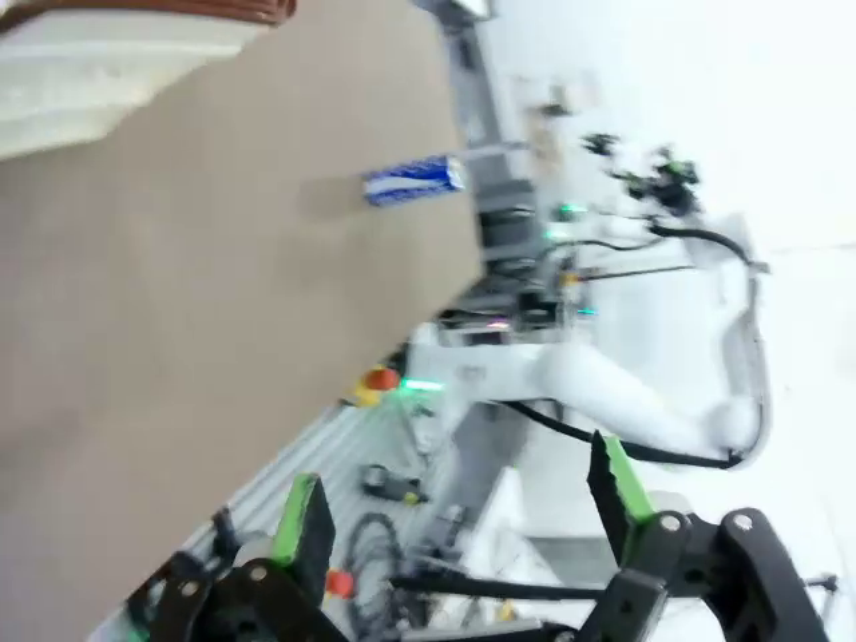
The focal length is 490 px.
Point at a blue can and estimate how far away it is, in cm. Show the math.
Location: (416, 178)
Edges: (363, 190), (464, 170)
Size in pixels = √((464 − 363)² + (190 − 170)²) = 103 px
Real size ≈ 14.1 cm
Distance = focal length × real size / size in pixels = 490 × 14.1 / 103 = 67.1 cm
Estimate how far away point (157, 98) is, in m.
0.34
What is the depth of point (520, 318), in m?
2.91
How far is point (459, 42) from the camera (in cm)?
340.8
